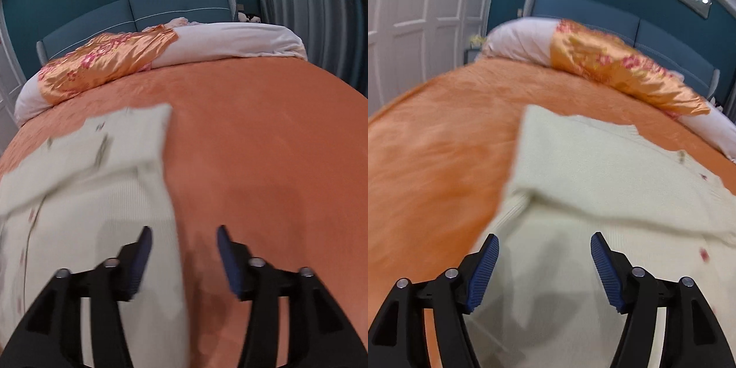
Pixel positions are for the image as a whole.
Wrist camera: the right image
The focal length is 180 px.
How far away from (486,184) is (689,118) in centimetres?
81.5

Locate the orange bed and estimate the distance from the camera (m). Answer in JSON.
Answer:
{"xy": [406, 159], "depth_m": 0.175}

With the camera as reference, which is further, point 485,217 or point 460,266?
point 485,217

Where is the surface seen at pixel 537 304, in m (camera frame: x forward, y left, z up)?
(0.107, 0.009, -0.085)

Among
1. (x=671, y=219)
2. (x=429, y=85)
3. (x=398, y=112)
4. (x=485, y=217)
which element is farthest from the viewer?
(x=429, y=85)

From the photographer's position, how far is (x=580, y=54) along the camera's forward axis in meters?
0.590

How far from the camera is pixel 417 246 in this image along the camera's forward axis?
11.6cm

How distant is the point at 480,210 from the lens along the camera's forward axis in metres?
0.158

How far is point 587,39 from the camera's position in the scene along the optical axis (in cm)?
55.0

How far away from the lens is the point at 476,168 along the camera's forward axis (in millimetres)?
192

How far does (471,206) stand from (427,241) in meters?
0.055

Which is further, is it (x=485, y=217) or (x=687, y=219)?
(x=687, y=219)

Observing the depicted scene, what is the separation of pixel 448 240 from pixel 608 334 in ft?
0.491

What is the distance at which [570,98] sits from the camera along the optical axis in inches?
16.45

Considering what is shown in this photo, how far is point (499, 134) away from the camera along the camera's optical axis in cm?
24.5

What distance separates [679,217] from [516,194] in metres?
0.200

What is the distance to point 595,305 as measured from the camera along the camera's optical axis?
0.367 ft

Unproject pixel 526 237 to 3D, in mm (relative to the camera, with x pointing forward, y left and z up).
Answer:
(141, 20, -43)
